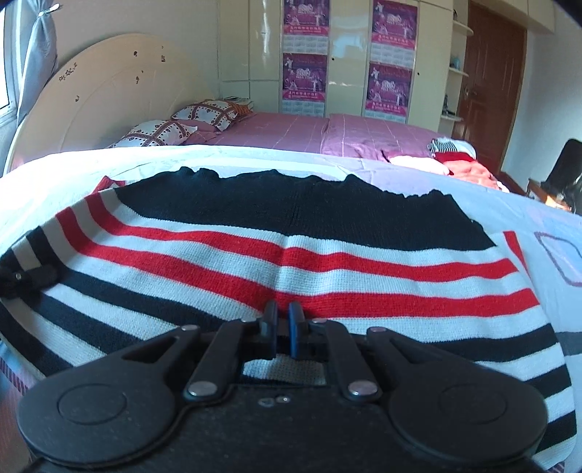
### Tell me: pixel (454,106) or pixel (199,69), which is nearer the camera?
pixel (199,69)

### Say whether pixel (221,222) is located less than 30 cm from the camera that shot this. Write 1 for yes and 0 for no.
1

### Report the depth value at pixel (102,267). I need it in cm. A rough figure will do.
18

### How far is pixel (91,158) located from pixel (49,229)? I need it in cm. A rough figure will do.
34

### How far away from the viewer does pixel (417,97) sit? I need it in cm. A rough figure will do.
198

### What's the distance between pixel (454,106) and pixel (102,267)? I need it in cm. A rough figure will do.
325

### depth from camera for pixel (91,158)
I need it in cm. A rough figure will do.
43

